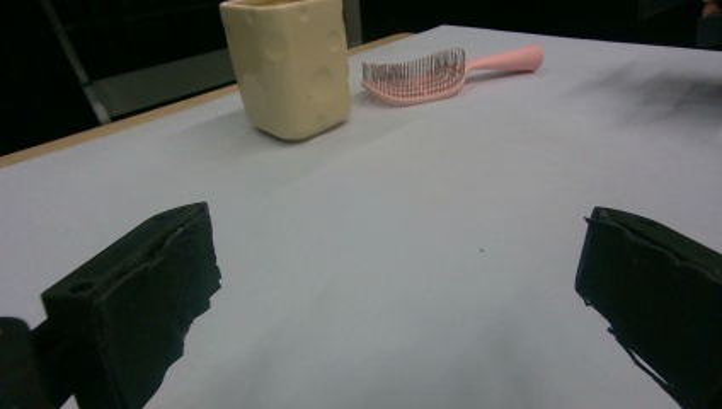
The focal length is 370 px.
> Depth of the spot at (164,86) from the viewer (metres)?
1.577 metres
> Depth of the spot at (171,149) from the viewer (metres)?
0.347 metres
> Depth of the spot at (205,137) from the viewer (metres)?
0.363 metres
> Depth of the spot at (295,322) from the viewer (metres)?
0.178 metres
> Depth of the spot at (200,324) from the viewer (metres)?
0.181 metres
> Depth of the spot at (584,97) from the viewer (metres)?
0.380 metres
